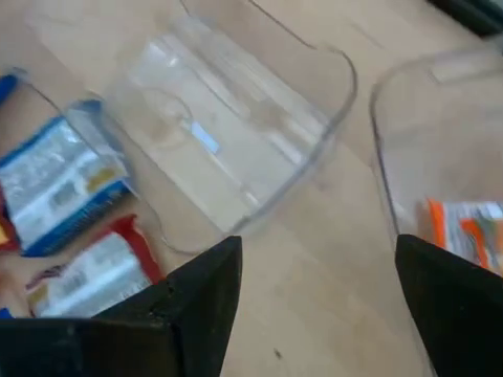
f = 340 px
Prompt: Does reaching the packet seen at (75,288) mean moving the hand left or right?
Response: Left.

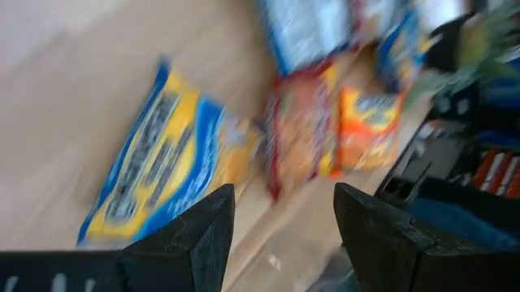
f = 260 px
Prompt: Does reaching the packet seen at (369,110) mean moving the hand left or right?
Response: Right.

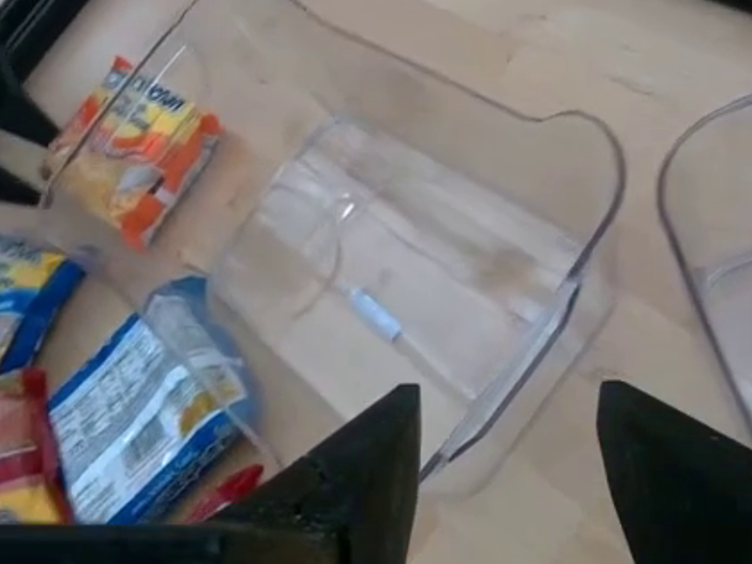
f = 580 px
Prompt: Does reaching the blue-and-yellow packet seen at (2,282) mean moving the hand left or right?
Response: Left.

